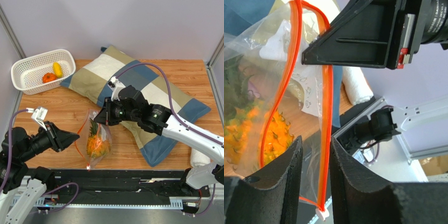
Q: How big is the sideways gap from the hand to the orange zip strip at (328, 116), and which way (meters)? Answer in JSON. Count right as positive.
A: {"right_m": 0.01}
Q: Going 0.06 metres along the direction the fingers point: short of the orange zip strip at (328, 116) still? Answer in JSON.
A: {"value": false}
